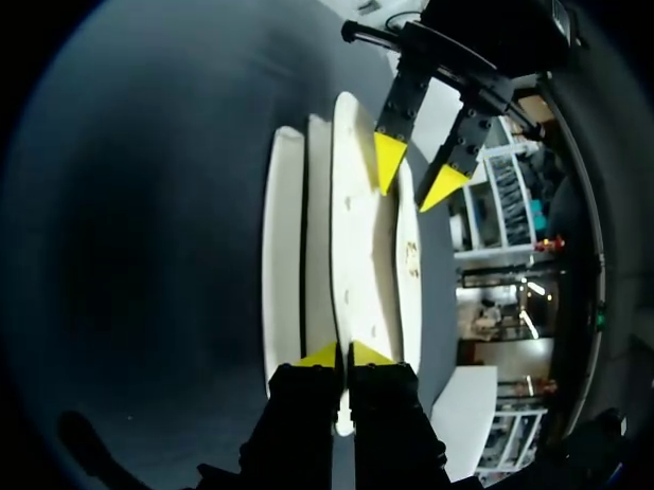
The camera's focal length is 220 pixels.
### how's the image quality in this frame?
It's a bit soft and blurry, with dark vignetting around the edges.

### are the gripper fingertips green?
No, they're yellow

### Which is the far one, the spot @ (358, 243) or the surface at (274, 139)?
the surface at (274, 139)

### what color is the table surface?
Dark blue-grey

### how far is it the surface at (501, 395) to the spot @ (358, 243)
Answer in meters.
around 3.138m

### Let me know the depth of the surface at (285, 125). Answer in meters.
around 0.159m

